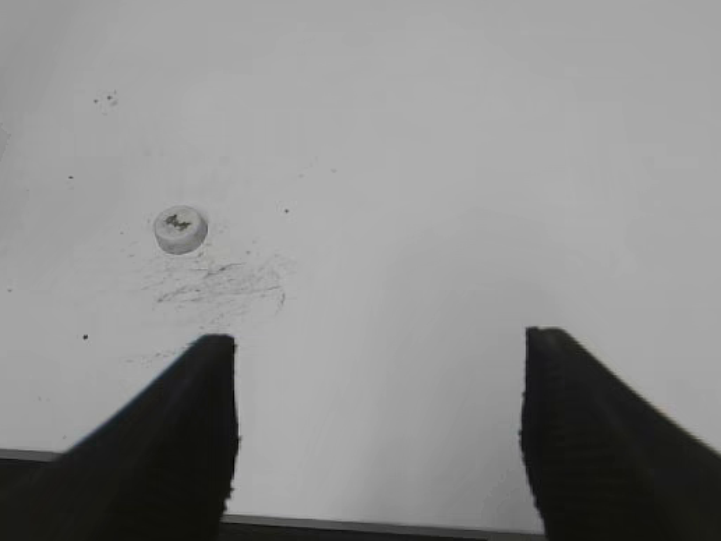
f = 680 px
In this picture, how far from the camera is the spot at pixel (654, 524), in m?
Maybe 0.069 m.
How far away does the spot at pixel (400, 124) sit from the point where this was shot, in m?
The spot at pixel (400, 124) sits about 0.486 m away.
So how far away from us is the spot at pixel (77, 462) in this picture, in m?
Maybe 0.082 m.
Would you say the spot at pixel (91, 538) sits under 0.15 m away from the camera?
yep
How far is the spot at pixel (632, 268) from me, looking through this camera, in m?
That's 0.413 m.
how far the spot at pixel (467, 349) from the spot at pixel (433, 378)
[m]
Around 0.027 m.
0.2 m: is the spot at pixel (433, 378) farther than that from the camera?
yep
